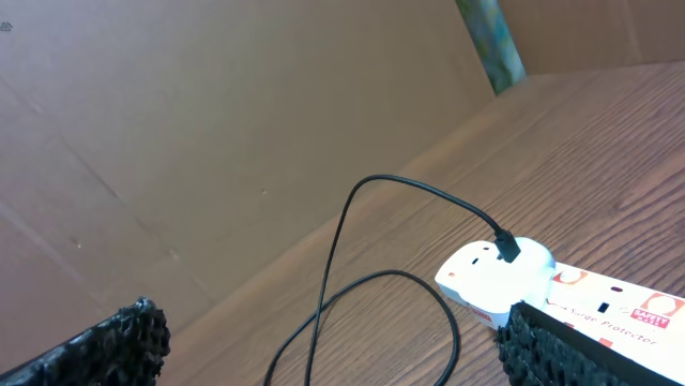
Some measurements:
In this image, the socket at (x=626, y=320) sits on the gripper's right.
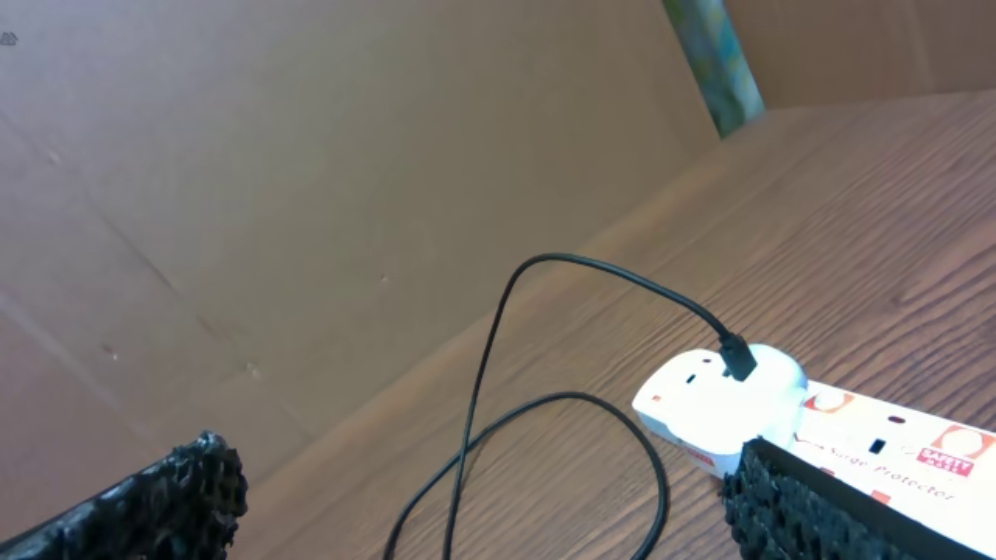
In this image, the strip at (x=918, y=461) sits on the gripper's right.
